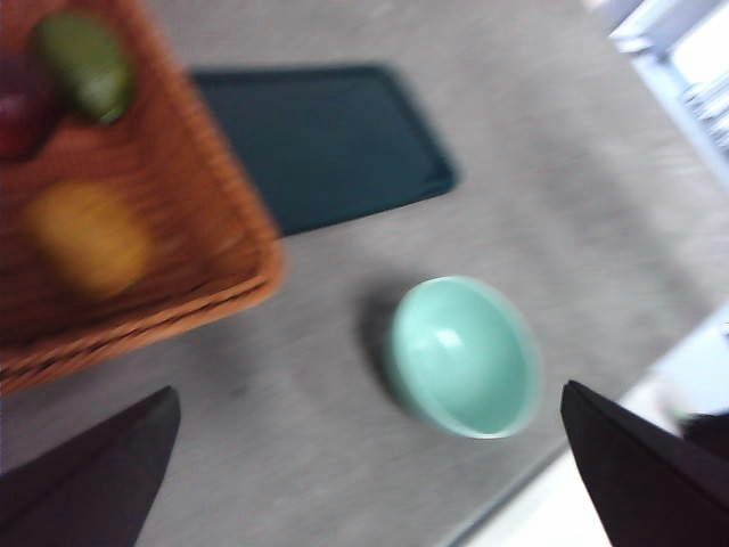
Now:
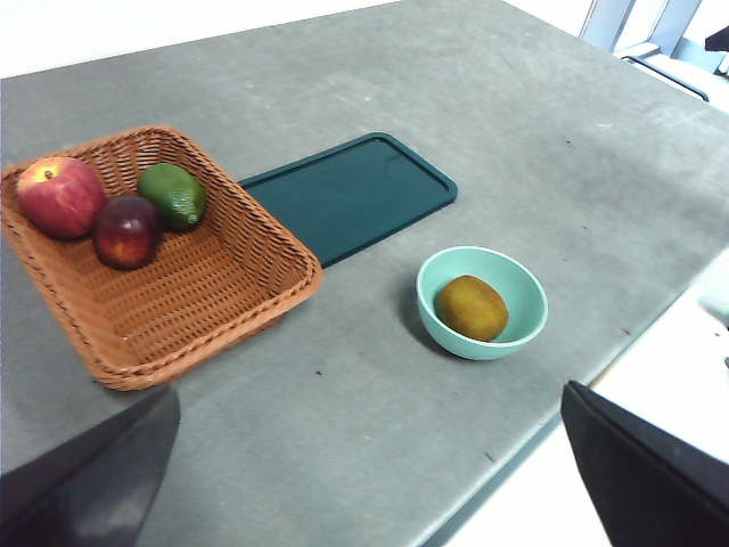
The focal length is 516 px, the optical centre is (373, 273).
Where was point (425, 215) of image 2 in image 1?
[415, 201]
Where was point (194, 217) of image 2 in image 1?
[111, 115]
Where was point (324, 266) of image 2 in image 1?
[282, 235]
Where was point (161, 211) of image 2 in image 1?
[62, 90]
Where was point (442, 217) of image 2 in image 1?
[431, 209]
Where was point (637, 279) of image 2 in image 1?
[607, 350]
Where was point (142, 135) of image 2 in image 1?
out of view
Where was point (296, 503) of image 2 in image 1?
out of view
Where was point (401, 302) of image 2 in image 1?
[363, 315]
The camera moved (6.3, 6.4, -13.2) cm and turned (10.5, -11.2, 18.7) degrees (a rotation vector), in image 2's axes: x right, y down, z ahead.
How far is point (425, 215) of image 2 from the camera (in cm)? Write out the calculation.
In image 1: (415, 201)
Lens distortion: small
With the camera's turn undone = (415, 201) rotated by (-10.5, 11.2, -18.7) degrees = (506, 267)
Parallax in x = 506 - 425 = 81 px
Pixels from centre = 506 - 373 = 133 px
Depth = (focal length · move right - pixels from centre · move ahead) / parallax = (516 · 6.3 - 133 · (-13.2)) / 81 = (3250.8 - (-1755.6)) / 81 = 5006.4 / 81 = 61.8 cm
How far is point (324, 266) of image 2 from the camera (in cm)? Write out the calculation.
In image 1: (282, 235)
Lens distortion: small
With the camera's turn undone = (282, 235) rotated by (-10.5, 11.2, -18.7) degrees = (390, 343)
Parallax in y = 343 - 266 = 77 px
Pixels from centre = 343 - 273 = 70 px
Depth = (focal length · move down - pixels from centre · move ahead) / parallax = (516 · 6.4 - 70 · (-13.2)) / 77 = (3302.4 - (-924)) / 77 = 4226.4 / 77 = 54.9 cm
